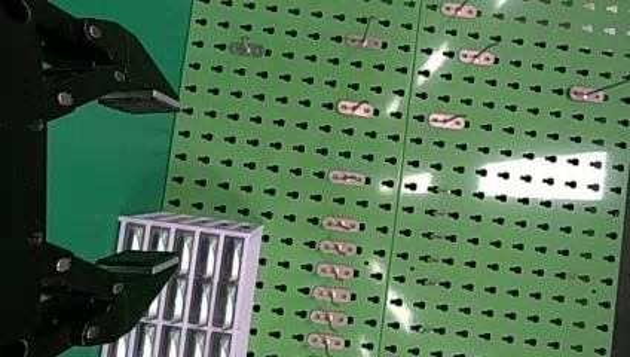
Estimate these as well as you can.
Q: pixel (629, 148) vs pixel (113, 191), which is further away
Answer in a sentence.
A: Pixel (629, 148) is farther.
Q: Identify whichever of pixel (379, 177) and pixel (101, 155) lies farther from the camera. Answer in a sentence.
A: Pixel (379, 177) is deeper.
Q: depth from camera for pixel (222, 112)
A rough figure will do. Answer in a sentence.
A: The depth is 69 cm.
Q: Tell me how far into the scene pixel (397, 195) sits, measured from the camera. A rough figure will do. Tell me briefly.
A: Roughly 69 cm from the viewpoint.
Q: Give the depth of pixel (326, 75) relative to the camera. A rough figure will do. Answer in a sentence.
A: That's 70 cm.
